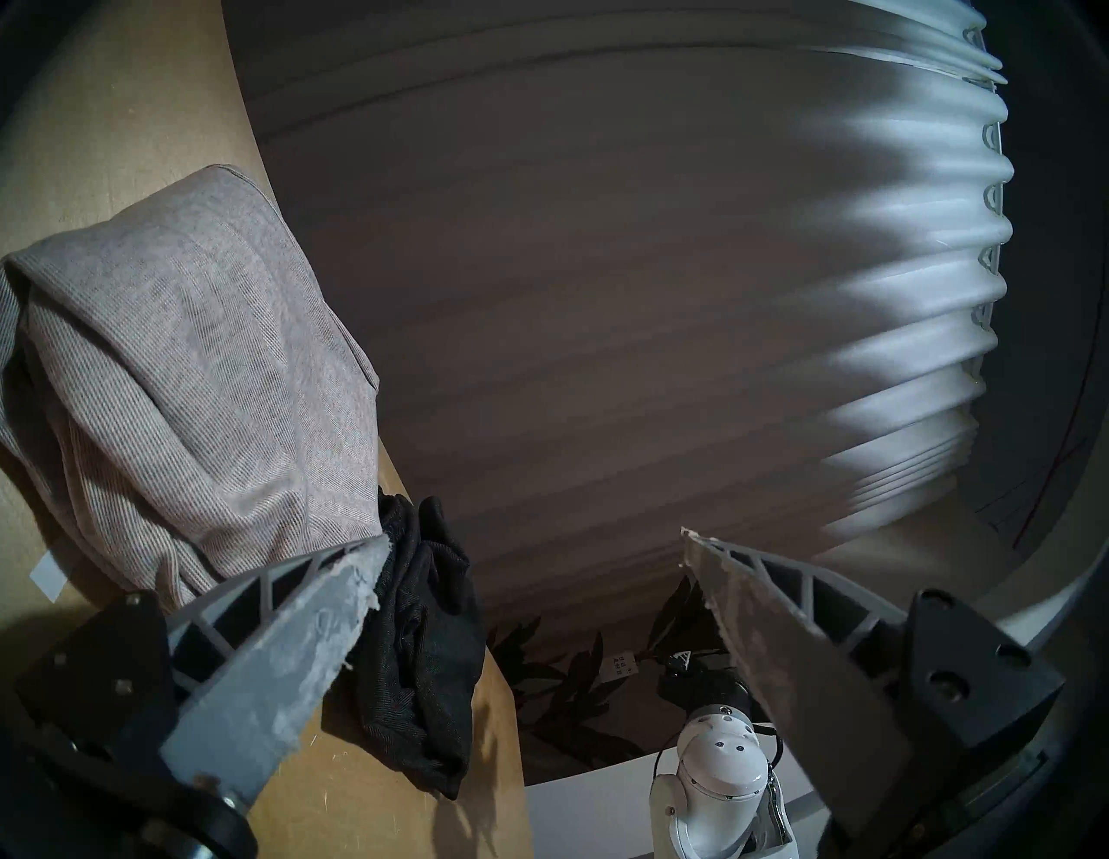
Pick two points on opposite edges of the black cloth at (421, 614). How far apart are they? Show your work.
Real size ≈ 24.6 cm
Opposite edges: (400, 770), (438, 500)
Apparent size = √((438 − 400)² + (770 − 500)²) = 273 px
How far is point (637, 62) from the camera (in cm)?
76.1
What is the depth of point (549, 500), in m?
1.27
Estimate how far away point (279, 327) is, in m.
0.20
